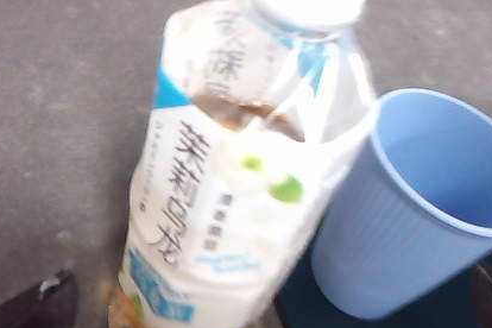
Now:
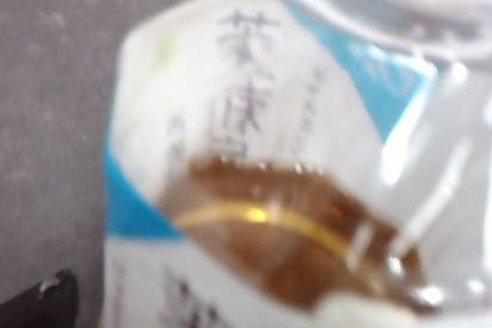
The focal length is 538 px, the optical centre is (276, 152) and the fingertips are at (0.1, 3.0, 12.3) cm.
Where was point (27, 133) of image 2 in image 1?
[64, 76]
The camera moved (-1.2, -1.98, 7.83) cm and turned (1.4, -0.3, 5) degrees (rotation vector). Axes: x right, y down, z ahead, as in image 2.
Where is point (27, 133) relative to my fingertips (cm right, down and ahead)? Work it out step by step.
Same point in image 1: (64, 76)
Lens distortion: small
Corrected for the turn = (64, 76) rotated by (-1.4, 0.3, -5) degrees = (63, 108)
Disparity in x = 63 - 27 = 36 px
Pixels from centre = 63 - 276 = -213 px
Depth = (focal length × move right - pixels from centre × move ahead) / disparity = (538 × (-1.2) - (-213) × 7.83) / 36 = (-645.6 - (-1667.79)) / 36 = 1022.19 / 36 = 28.4 cm
Right of the camera = (x - centre x) × depth / focal length = (27 - 276) × 28.4 / 538 = -13.1 cm
Down from the camera = (y - centre y) × depth / focal length = (133 - 152) × 28.4 / 538 = -1.0 cm
From the fingertips = (right, down, depth) - fingertips = (-13.1, -1.0, 28.4) - (0.1, 3.0, 12.3) = (-13.2, -4.0, 16.1) cm
Between the fingers? no
